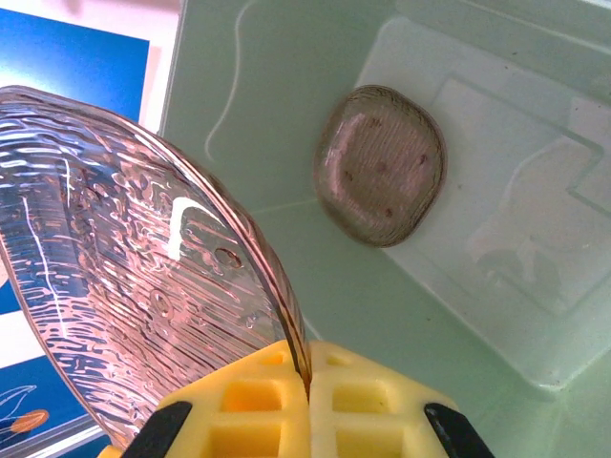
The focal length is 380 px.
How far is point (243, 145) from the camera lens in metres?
0.354

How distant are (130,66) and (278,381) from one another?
484mm

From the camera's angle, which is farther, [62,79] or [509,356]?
[62,79]

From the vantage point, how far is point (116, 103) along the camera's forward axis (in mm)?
465

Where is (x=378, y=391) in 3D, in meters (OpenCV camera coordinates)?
(0.014, 0.031, 0.071)

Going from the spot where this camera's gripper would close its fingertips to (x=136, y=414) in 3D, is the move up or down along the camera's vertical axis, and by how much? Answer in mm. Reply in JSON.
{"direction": "down", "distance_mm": 46}

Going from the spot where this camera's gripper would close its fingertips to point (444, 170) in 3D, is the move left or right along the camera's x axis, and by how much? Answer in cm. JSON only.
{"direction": "right", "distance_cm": 11.8}

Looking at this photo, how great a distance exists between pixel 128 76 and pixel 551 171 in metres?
0.459

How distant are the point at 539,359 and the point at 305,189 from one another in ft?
0.879

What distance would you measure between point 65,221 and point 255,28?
21.9cm

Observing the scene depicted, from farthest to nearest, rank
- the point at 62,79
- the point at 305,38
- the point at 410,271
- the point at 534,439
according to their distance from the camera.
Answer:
1. the point at 62,79
2. the point at 410,271
3. the point at 305,38
4. the point at 534,439

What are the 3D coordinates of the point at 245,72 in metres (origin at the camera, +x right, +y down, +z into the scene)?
(-0.048, -0.129, 0.309)

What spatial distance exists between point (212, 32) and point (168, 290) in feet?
0.714

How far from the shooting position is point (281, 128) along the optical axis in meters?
0.367

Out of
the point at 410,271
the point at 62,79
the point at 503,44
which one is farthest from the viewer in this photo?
the point at 62,79

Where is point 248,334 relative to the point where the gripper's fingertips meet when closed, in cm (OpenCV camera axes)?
(-2.0, 0.1, 3.1)

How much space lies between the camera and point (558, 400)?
28.8 centimetres

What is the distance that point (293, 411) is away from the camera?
2.44 inches

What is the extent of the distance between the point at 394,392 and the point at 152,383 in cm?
12.3

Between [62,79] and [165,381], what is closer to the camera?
[165,381]

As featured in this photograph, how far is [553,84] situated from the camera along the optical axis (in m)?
0.269

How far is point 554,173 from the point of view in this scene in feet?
0.903

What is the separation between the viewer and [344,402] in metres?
0.073

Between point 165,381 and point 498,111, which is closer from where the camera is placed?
point 165,381

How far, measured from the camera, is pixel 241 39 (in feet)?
0.947

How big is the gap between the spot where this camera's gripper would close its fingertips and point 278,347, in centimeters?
1.2

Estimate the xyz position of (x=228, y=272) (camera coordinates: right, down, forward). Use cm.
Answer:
(-2.4, 1.4, 12.0)
